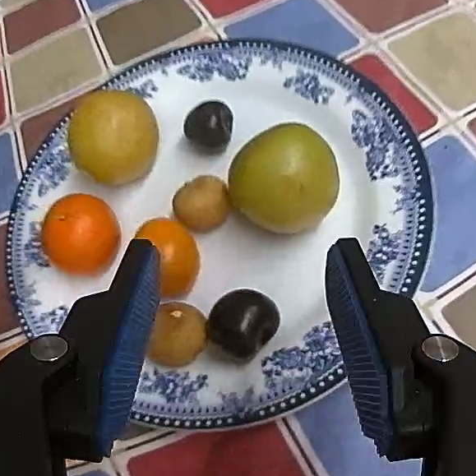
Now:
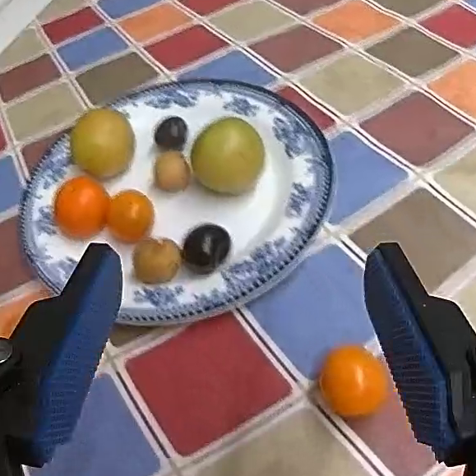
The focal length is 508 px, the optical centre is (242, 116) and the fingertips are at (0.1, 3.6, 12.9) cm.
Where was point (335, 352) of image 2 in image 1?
out of view
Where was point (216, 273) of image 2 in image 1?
[254, 363]
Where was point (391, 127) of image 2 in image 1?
out of view
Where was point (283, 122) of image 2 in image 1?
[365, 119]
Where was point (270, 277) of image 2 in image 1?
[328, 381]
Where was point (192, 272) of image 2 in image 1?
[221, 359]
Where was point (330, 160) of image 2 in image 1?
[428, 187]
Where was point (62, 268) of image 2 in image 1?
[52, 319]
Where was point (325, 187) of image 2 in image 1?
[420, 232]
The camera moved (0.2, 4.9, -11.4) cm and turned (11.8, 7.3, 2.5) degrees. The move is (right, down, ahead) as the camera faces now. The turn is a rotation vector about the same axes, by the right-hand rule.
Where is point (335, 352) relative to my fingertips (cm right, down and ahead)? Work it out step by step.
In image 1: out of view, so can't triangulate
Estimated depth: about 22.0 cm
Right of the camera: about 4.4 cm
Down from the camera: about 11.2 cm
From the fingertips = (right, down, depth) - fingertips = (4.4, 11.2, 22.0) - (0.1, 3.6, 12.9) = (4.3, 7.6, 9.1) cm
Between the fingers? no
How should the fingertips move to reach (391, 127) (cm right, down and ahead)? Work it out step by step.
In image 1: out of view, so can't triangulate
Estimated depth: about 37.1 cm
Right of the camera: about 11.2 cm
Down from the camera: about 0.8 cm
From the fingertips = (right, down, depth) - fingertips = (11.2, 0.8, 37.1) - (0.1, 3.6, 12.9) = (11.1, -2.8, 24.2) cm
Between the fingers? no
